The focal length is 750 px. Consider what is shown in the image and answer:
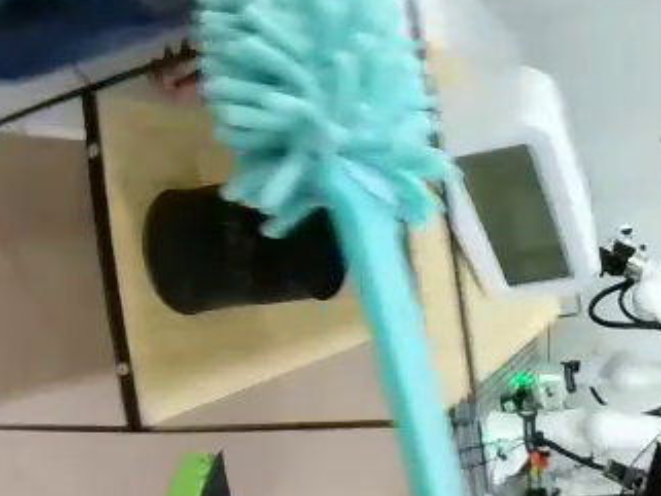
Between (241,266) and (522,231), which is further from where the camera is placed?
(241,266)

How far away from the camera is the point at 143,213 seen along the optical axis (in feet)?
1.469

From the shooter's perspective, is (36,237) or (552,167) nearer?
(552,167)

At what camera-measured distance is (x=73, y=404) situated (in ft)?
1.886

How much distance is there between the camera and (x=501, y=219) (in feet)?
1.211

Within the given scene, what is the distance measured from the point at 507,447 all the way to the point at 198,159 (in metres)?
1.778

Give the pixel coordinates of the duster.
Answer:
(311, 54)

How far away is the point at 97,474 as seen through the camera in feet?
1.913

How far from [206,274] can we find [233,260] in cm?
2.0

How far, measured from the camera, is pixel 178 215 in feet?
1.471

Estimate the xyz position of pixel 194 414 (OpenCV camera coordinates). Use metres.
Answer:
(-0.135, 0.163, 0.716)

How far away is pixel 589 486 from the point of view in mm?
2513

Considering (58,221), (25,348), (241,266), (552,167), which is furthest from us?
(58,221)

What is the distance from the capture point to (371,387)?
1087mm

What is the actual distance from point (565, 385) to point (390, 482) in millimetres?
1717

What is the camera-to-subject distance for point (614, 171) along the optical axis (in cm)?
330.0

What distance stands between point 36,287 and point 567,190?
1.341ft

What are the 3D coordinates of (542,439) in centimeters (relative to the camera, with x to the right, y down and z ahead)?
(60.5, 55.4, 204.3)
